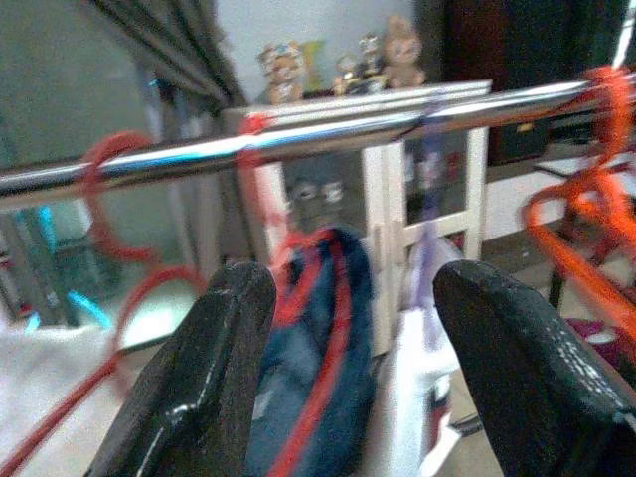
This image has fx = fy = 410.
> Estimate, in the real 3D scene, the distance from point <594, 155> to point <259, 297>.
A: 29 cm B: 17 cm
A
> I'm wondering how far point <194, 210> is from point <196, 224>.
A: 4 cm B: 2 cm
A
> Find the real distance, not the image one, between point <228, 113> and point <200, 80>.
A: 14 cm B: 7 cm
A
> How far from the camera would you say point <194, 210> is?
A: 522 cm B: 115 cm C: 245 cm
B
> How far is point <200, 80> from me, looking through this camera?
A: 112 cm B: 74 cm
A
> is point <259, 297> further away than 6 cm from cam
A: No B: Yes
B
> Estimate depth: point <196, 224>.
A: 74 cm B: 114 cm
B
> Which sits closer to the camera, point <228, 113> or point <594, 155>, in this frame?
A: point <594, 155> B: point <228, 113>
A
